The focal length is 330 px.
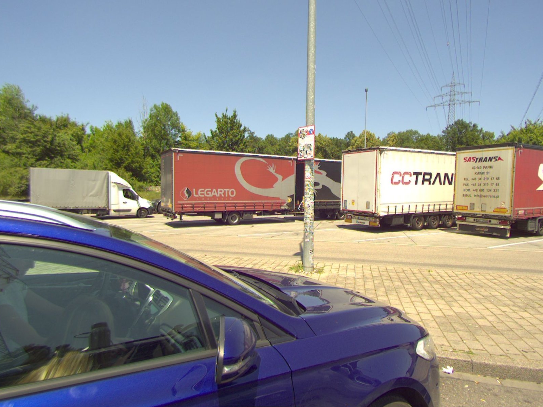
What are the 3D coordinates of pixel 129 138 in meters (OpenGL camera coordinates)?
(-16.07, 7.09, -37.60)

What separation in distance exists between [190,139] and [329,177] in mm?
25949

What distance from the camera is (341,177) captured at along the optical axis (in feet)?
58.5

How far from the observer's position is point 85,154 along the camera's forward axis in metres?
40.1

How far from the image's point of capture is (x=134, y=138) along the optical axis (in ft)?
120

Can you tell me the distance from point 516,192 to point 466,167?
223 centimetres

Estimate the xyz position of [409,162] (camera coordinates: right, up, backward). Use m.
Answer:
(6.99, 1.98, -17.07)

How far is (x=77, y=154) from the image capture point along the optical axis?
1547 inches

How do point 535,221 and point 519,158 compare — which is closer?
point 519,158

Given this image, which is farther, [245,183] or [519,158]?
[245,183]

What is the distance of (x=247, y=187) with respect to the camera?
19.5 metres

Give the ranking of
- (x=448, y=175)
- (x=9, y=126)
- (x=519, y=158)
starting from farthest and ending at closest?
(x=9, y=126), (x=448, y=175), (x=519, y=158)

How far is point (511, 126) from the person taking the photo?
4060cm

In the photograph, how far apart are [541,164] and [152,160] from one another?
37.1 m

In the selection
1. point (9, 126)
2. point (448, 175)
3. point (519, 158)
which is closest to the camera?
point (519, 158)

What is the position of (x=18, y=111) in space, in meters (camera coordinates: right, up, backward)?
(-34.49, 12.13, -45.03)

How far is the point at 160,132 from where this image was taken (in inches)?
1583

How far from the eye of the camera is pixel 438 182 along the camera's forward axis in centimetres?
1836

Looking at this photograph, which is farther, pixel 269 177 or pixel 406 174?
pixel 269 177

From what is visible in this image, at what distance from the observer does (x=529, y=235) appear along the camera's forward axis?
15.1m

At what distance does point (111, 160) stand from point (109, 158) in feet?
7.49

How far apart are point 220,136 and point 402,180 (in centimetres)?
3033

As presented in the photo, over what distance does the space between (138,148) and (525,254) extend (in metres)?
36.0
